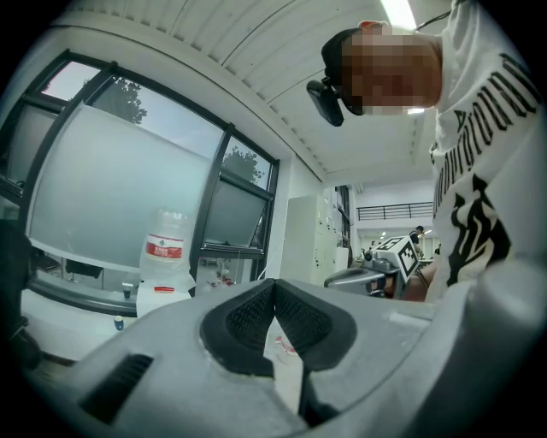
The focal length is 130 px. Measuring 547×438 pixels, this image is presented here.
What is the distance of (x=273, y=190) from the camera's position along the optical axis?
1.96m

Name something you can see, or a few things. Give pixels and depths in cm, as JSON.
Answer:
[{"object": "bottle", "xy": [161, 248], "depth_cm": 51.7}]

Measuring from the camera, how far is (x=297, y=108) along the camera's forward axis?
1.42 meters

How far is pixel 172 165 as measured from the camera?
1.00 meters

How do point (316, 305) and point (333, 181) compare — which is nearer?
point (316, 305)

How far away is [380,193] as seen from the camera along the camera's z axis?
243.25 inches

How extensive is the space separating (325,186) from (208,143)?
2537 millimetres

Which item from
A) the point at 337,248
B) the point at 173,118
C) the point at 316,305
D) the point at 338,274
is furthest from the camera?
the point at 337,248

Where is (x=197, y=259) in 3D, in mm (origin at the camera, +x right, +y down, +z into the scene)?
(-726, 402, 1084)

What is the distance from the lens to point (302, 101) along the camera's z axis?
1.30m

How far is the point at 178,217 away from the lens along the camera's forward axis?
59.7 cm

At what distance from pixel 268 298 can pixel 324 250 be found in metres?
1.60

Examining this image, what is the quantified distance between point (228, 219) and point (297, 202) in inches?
35.13

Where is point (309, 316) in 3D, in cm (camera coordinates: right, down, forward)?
(2.0, 5.6, 6.2)

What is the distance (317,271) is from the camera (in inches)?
52.59

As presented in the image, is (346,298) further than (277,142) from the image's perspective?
No

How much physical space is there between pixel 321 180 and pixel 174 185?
2728mm

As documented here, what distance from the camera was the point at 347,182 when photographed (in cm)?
252.2
